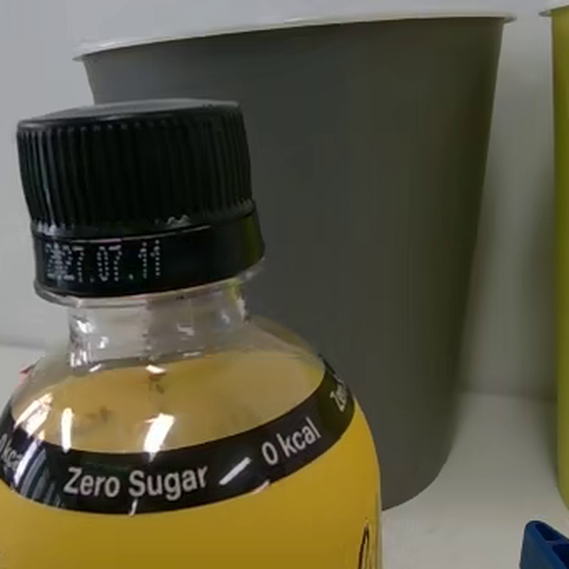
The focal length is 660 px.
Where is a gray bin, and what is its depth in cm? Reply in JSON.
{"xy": [367, 174], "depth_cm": 25.8}
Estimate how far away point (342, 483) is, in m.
0.087
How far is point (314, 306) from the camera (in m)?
0.281
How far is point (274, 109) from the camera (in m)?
0.238
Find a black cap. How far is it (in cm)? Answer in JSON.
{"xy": [130, 196], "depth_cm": 7.8}
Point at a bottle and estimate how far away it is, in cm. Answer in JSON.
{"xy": [184, 544], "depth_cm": 7.7}
